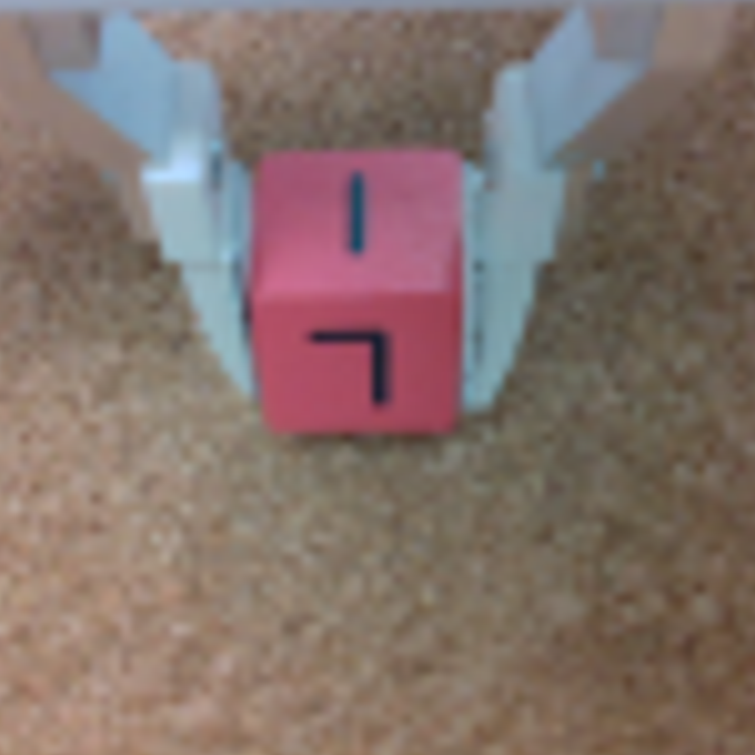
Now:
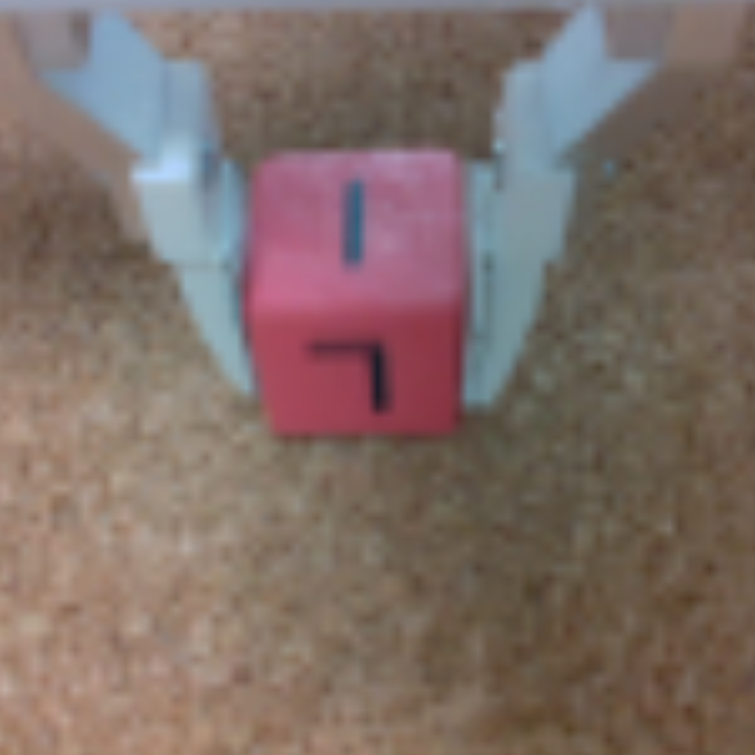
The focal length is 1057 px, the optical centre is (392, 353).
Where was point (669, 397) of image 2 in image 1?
[478, 479]
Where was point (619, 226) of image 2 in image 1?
hidden
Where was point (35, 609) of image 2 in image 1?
out of view
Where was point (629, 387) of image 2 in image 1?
[446, 460]
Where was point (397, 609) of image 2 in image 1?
[170, 612]
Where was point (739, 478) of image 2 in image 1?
[509, 570]
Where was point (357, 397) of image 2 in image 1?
moved
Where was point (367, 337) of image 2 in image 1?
moved
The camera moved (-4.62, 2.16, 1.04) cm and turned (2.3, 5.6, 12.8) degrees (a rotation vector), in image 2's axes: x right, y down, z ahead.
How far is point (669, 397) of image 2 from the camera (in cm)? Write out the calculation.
Match in image 1: (478, 479)
Lens distortion: small
With the camera's turn undone = (478, 479) rotated by (-2.3, -5.6, -12.8) degrees = (406, 511)
Shift in x = 406 - 669 = -263 px
Pixels from centre = 406 - 392 = 14 px
Depth = (focal length * move right - pixels from centre * move ahead) / shift = (1057 * (-4.62) - 14 * 1.04) / (-263) = (-4883.34 - 14.56) / (-263) = -4897.9 / (-263) = 18.6 cm
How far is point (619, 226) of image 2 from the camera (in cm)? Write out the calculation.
Match in image 1: hidden, so can't triangulate
Depth by eye ≈ 21.0 cm
